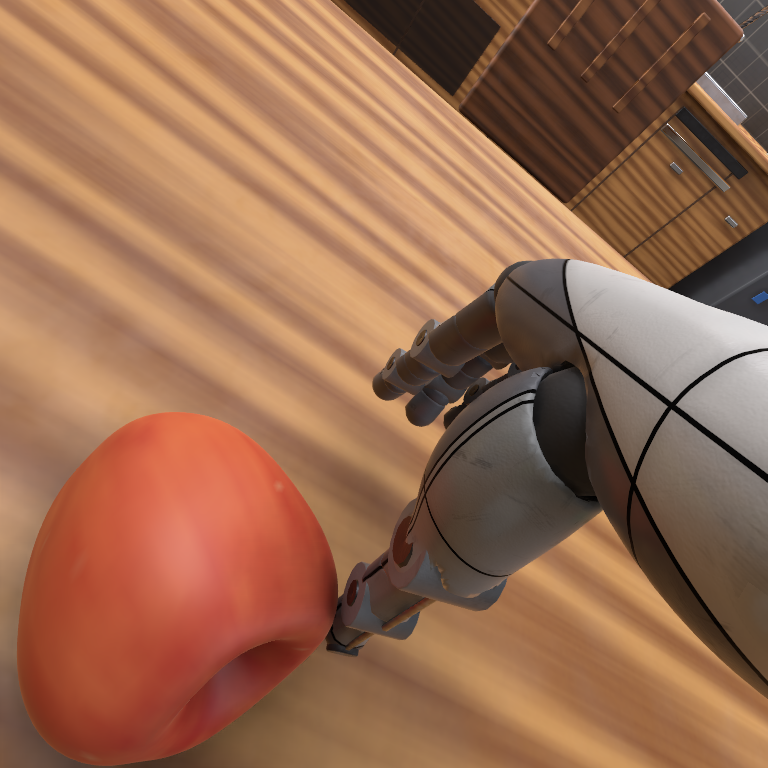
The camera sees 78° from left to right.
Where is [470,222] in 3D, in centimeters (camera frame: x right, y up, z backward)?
(8.9, 16.6, -48.9)

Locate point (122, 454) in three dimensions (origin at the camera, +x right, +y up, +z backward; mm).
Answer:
(-73, -20, -134)

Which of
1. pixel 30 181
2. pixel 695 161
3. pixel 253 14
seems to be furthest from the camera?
pixel 695 161

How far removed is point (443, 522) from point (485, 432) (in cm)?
2.3

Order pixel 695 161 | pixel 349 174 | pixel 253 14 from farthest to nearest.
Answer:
pixel 695 161, pixel 253 14, pixel 349 174

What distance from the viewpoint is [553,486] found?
83mm

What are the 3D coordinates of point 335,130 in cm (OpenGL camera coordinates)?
(-4.4, 23.1, -43.3)

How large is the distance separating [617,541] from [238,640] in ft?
1.052

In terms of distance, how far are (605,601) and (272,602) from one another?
0.272 m

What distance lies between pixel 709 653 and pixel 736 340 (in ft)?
1.284

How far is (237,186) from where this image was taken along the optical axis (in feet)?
1.055

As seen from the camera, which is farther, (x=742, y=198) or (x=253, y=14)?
(x=742, y=198)

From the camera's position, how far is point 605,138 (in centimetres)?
143.6

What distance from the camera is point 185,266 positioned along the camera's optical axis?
0.867ft

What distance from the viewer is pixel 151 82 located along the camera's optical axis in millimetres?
328

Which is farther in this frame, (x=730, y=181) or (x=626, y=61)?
(x=730, y=181)

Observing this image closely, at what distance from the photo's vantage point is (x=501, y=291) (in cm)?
12.6

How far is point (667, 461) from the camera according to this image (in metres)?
0.060

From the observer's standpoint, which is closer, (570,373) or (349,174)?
(570,373)

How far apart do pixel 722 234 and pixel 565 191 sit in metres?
1.714

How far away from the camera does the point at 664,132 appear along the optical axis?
2.393 metres

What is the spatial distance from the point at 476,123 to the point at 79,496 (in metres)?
1.660

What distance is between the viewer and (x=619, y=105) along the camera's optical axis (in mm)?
1367
